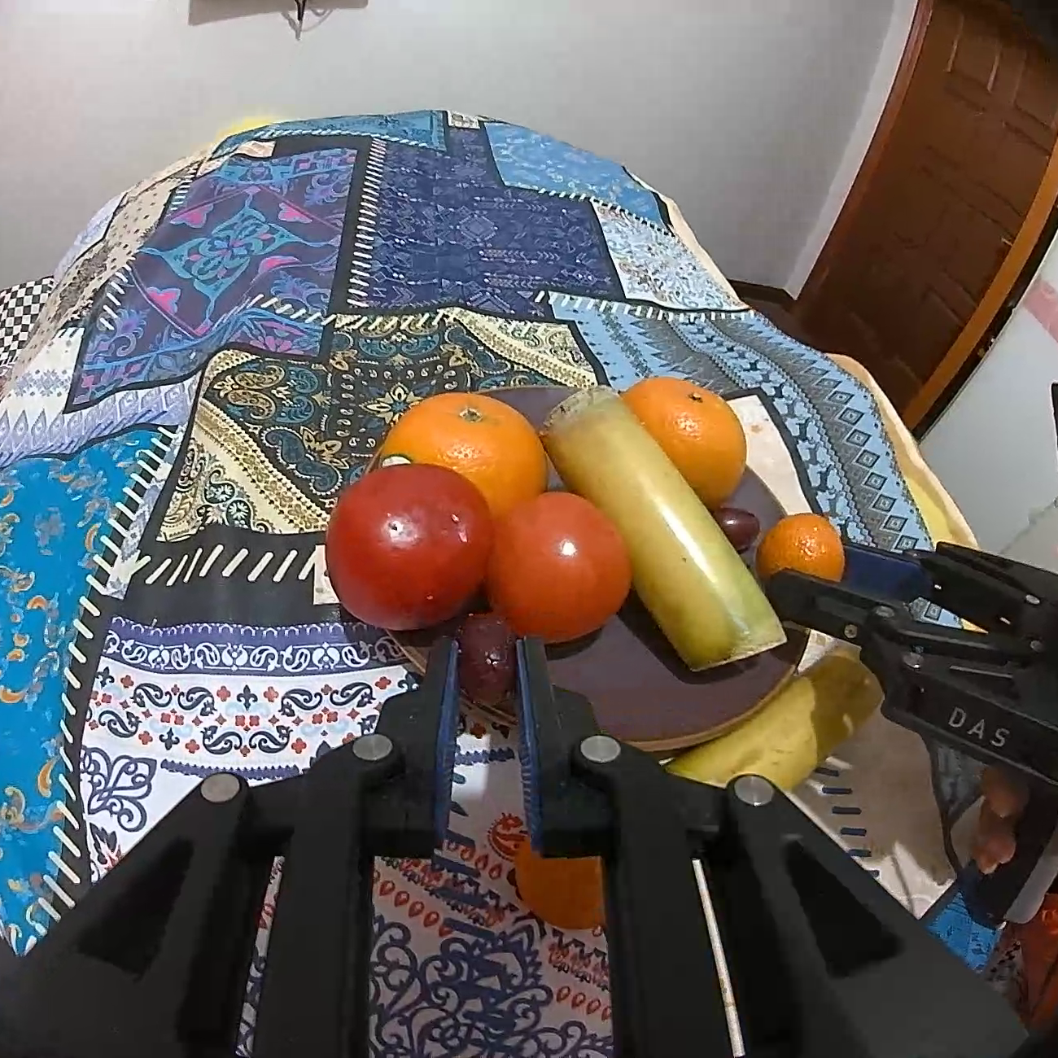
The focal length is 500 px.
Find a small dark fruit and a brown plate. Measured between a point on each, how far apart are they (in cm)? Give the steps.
Small dark fruit: pixel (488, 662), depth: about 12.5 cm
Brown plate: pixel (651, 703), depth: about 15.2 cm
Difference in the image plane: about 5.8 cm
Depth difference = 15.2 - 12.5 = 2.7 cm
Distance = sqrt(difference in the image plane^2 + depth difference^2) = sqrt(5.8^2 + 2.7^2) = 6.4 cm
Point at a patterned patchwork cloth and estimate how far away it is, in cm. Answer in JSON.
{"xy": [99, 611], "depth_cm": 14.6}
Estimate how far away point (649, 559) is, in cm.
15.8
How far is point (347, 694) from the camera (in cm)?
15.1
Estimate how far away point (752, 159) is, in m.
1.244
